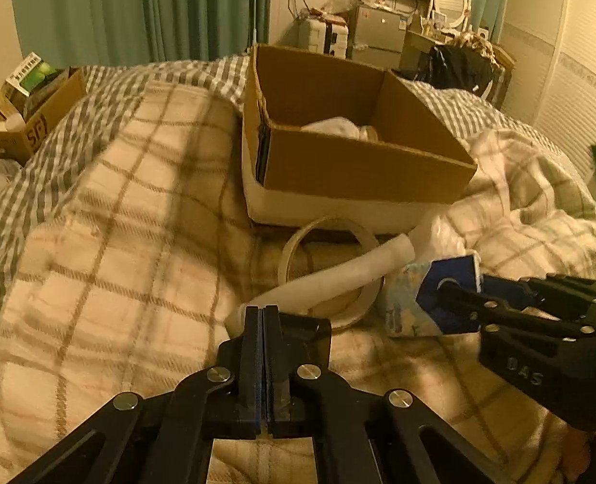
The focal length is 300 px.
(1) Work out how far the surface at [11, 240] is from the camera's viewpoint. I need it in m. Digits only.
Solution: 0.222
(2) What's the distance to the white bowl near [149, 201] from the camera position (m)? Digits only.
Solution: Not in this picture.
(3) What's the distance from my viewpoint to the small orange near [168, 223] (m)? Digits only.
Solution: No small orange in view.
(4) Is there a plaid blanket in this image? True or false?
Solution: True.
(5) Where in the image can you see the smaller cardboard box?
Solution: [23, 122]
(6) I need to know: is the white tube over 0.3 m from the camera? True or false?
Solution: False.
